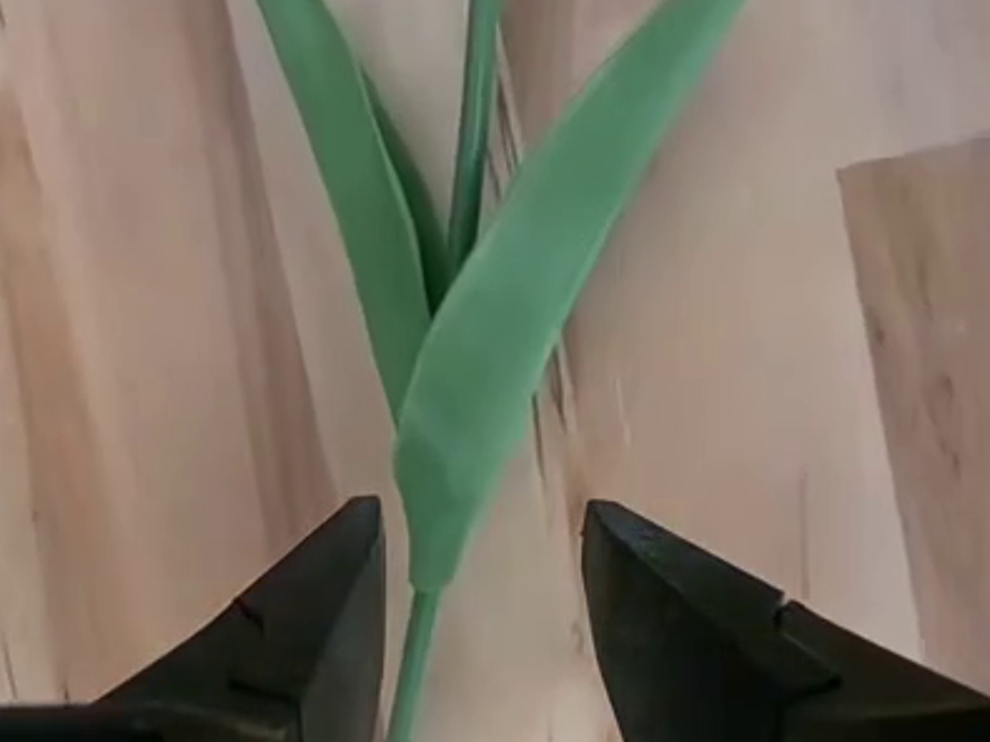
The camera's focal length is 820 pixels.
Q: left/right + up/down from the gripper axis to the stem near (x=422, y=605)
A: 0.4 inches to the left; 1.1 inches down.
Q: How far must the end effector move forward until its tips are level with the stem near (x=422, y=605)?
A: 0.9 inches.
